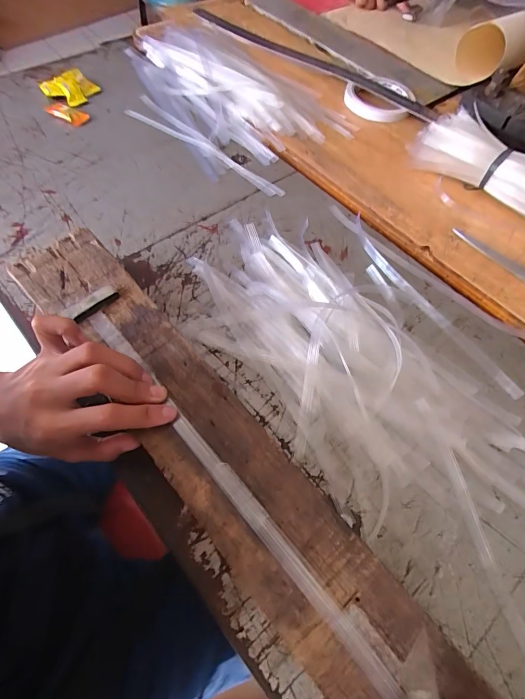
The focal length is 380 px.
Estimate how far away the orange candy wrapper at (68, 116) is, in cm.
47.8
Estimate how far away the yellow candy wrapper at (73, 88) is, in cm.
50.4
